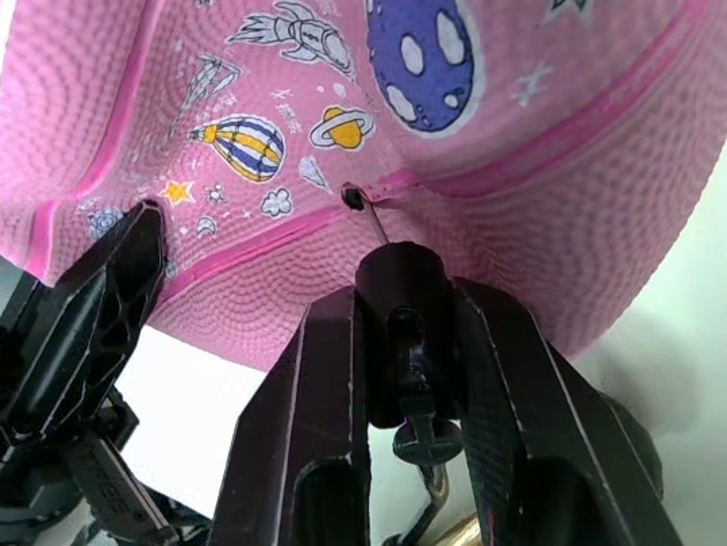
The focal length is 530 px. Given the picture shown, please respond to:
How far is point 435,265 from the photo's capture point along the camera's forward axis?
94 millimetres

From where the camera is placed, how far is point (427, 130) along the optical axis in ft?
0.231

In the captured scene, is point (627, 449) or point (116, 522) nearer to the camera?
point (627, 449)

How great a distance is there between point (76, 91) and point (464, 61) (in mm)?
62

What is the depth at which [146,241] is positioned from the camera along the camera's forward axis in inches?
5.53

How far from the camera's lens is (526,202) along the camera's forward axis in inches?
2.92

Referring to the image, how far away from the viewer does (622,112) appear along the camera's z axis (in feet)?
0.204

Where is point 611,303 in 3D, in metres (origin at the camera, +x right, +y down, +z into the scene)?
(0.040, 0.005, 0.087)

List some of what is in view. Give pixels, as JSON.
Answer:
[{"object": "thin needle", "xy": [374, 223]}]

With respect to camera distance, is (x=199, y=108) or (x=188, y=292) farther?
(x=188, y=292)

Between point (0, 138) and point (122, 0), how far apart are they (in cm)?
3.2

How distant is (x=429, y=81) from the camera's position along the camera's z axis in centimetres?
6.6

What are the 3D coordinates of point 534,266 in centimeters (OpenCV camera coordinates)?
(2.7, -0.1, 8.6)

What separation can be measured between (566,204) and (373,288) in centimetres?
3.4

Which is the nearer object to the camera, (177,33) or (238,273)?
(177,33)

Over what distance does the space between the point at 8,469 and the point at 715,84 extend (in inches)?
6.67

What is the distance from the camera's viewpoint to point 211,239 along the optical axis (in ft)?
0.476

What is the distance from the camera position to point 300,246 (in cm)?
13.9
